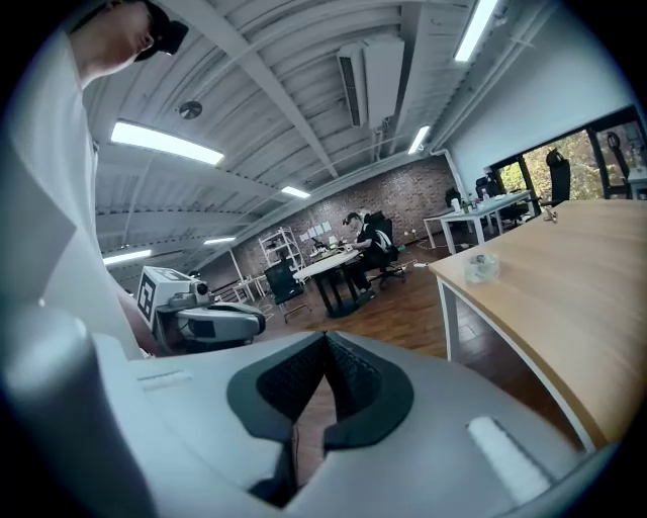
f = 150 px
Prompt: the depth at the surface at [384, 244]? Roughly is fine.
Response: ~211cm

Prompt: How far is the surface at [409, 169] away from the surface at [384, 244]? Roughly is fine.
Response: ~301cm

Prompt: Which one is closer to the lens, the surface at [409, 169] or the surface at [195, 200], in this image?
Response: the surface at [195, 200]

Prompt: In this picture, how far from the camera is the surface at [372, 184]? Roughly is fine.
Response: ~388cm

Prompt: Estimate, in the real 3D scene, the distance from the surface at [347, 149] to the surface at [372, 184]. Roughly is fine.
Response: ~129cm

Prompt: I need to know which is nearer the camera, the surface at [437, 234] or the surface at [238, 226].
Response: the surface at [437, 234]

